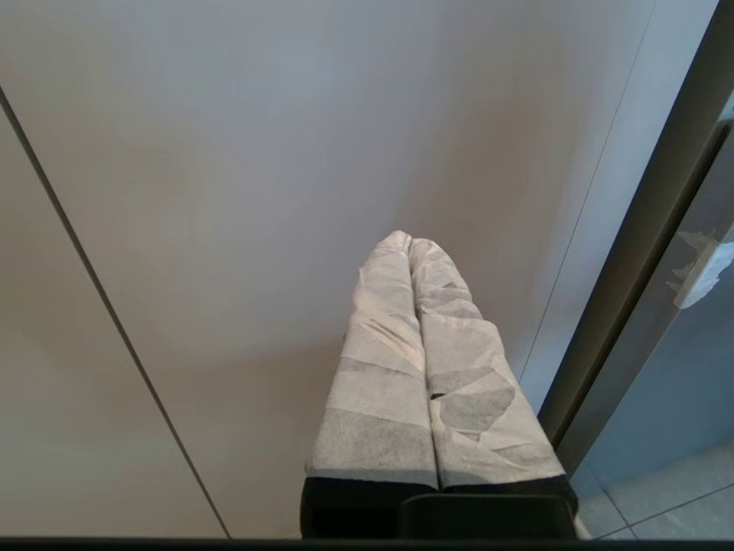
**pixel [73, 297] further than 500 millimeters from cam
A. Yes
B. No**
B

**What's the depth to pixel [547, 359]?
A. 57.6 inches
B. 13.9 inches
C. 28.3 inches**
C

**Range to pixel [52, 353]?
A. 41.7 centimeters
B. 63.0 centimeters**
A

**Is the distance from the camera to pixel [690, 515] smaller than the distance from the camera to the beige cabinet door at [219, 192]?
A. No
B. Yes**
A

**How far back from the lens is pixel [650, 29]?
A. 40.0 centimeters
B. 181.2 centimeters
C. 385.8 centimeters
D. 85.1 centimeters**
A

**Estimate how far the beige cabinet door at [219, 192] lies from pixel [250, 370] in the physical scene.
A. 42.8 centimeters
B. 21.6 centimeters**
B

